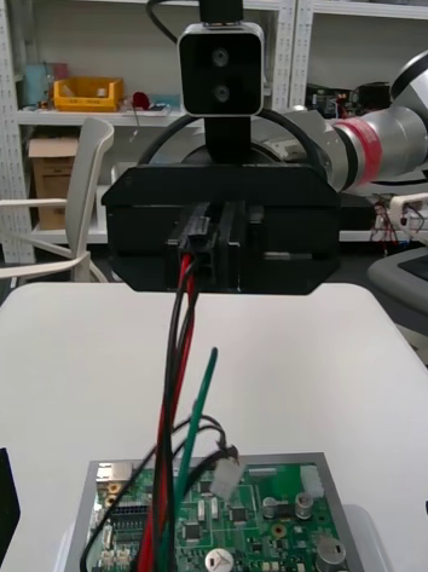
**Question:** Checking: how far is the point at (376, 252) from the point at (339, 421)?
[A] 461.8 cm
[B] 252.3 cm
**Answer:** [B]

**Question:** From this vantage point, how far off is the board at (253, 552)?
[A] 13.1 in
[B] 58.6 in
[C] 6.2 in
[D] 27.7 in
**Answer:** [A]

